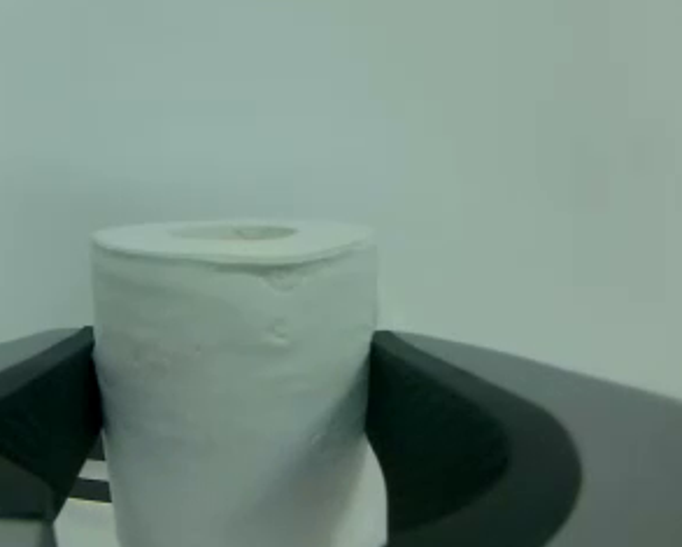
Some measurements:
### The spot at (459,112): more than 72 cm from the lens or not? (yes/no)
No.

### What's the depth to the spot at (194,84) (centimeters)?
28.3 cm.

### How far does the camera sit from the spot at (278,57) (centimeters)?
30.6 cm.

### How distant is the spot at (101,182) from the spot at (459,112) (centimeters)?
39.8 cm.

